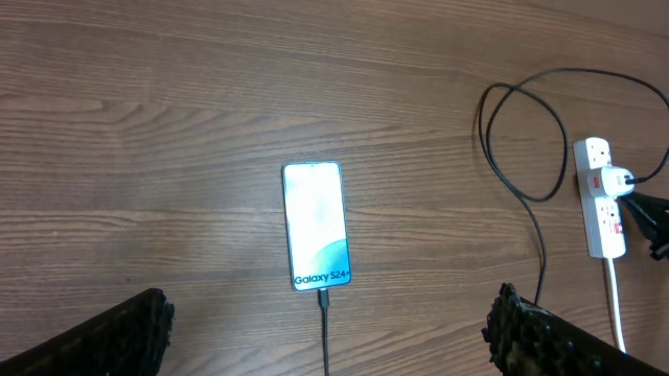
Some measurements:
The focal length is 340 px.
<question>What lateral correction lines the TCP up with the phone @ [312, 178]?
[a] 30 millimetres right
[b] 30 millimetres left</question>
<answer>[b] 30 millimetres left</answer>
<question>Along the gripper's forward direction, how far do the fingertips have left to the phone?
[a] 61 millimetres
[b] 106 millimetres
[c] 185 millimetres
[d] 324 millimetres</question>
<answer>[d] 324 millimetres</answer>
